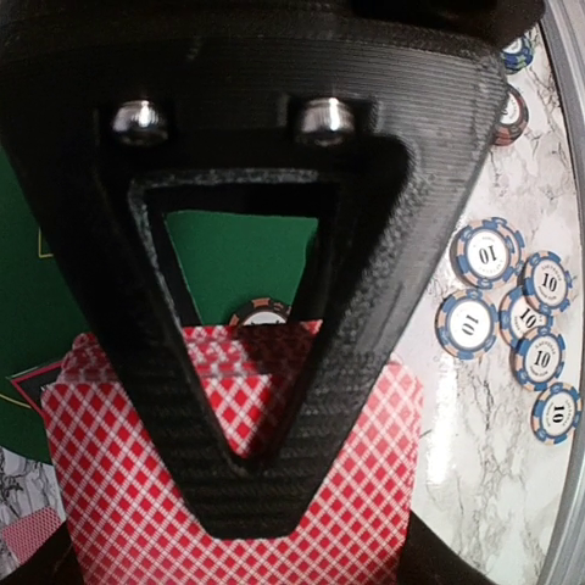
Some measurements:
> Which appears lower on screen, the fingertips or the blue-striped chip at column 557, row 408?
In the picture, the fingertips appear lower than the blue-striped chip at column 557, row 408.
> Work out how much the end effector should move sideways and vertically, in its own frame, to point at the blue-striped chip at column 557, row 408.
It's 19.6 cm right and 5.5 cm down in the gripper's frame.
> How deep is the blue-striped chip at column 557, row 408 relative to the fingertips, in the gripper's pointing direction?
The blue-striped chip at column 557, row 408: 8.9 cm.
